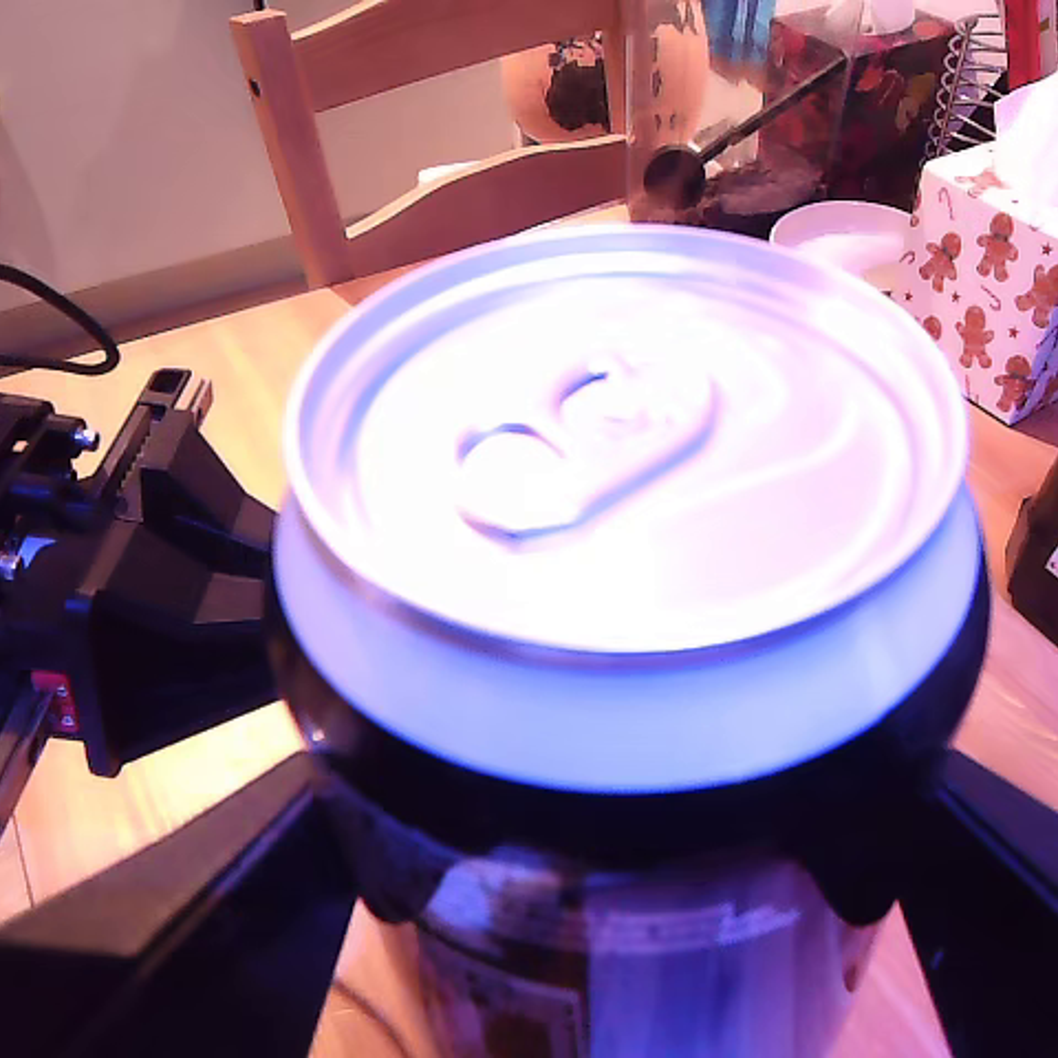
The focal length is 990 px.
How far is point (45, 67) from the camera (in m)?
1.62
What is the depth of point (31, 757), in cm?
21.2
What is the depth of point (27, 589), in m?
0.20
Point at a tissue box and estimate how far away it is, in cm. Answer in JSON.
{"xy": [1028, 292], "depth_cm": 55.8}
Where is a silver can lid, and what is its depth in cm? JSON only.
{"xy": [642, 439], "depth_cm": 8.8}
